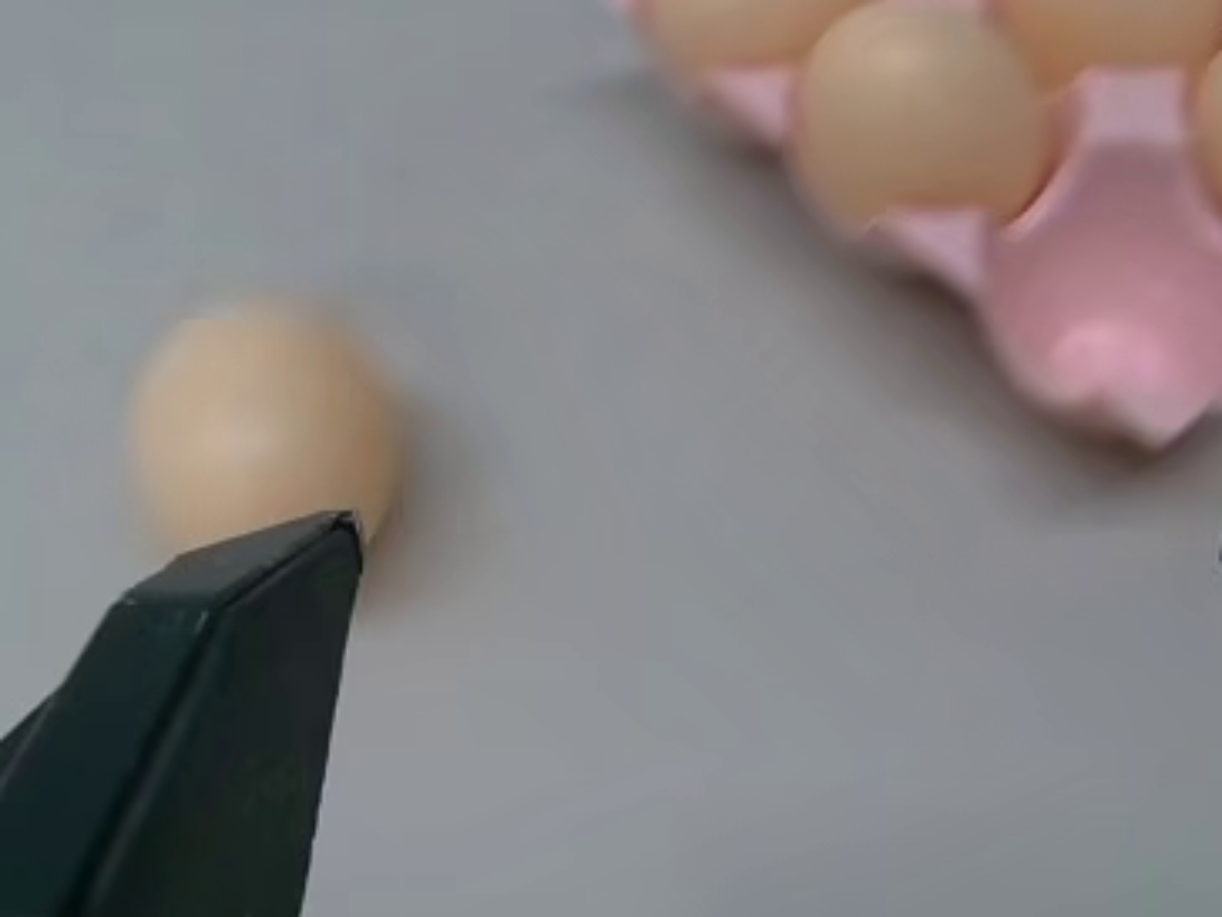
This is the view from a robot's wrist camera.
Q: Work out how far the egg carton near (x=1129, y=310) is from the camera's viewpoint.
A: 8.3 in
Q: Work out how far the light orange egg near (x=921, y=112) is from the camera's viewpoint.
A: 8.0 in
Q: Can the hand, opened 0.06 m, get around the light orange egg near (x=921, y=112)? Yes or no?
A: yes
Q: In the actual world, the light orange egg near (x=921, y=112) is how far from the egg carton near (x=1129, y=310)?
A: 1.8 in
